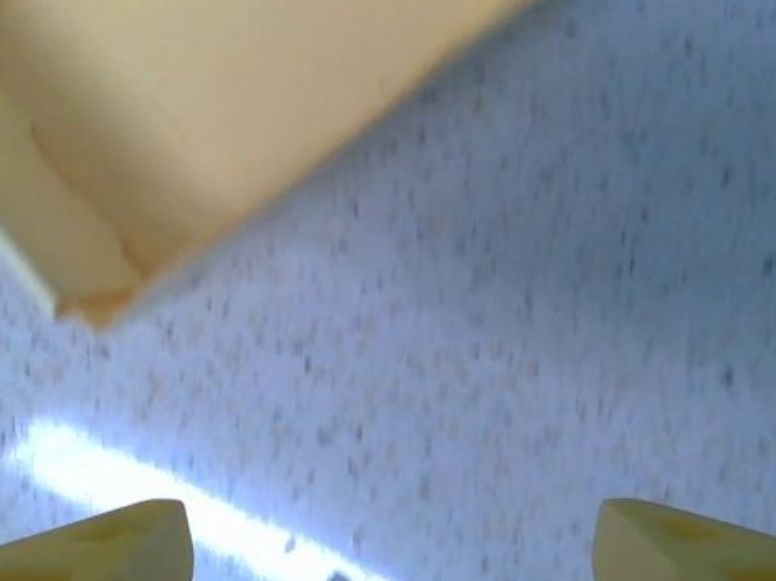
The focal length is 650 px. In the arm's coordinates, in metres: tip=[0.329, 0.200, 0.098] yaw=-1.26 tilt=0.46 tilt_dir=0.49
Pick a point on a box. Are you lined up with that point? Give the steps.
Box: at (118, 65)
Spot straight below the gripper: (418, 411)
Error right in the picture ≈ -0.085 m
Error up in the picture ≈ 0.101 m
Picture right, in the arm's axes = (cos(yaw), sin(yaw)) = (cos(-1.26), sin(-1.26)) = (0.306, -0.952)
Picture up, in the arm's axes = (-sin(yaw), cos(yaw)) = (0.952, 0.306)
Move = error right × picture right + error up × picture up = -0.085 × (0.306, -0.952) + 0.101 × (0.952, 0.306) = (0.070, 0.112) m
Target = tip + move = (0.329, 0.200) + (0.070, 0.112) = (0.399, 0.312) m
Length of the move = √(0.070² + 0.112²) = 0.132 m
Lined up (within 0.02 m)? 0.132 ≥ 0.02, so no
